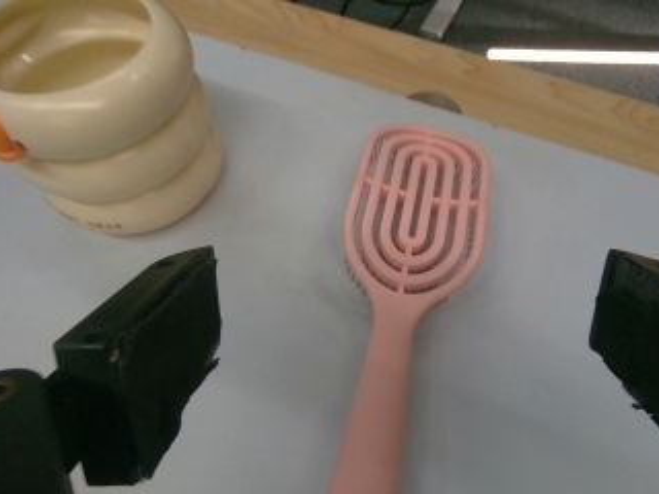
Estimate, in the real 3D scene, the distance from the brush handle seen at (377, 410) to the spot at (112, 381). about 5.7 in
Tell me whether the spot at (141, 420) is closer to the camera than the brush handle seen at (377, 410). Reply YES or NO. YES
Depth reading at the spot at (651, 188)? about 11.0 in
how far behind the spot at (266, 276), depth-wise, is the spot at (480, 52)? about 41.2 in
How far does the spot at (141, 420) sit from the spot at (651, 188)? about 12.9 in
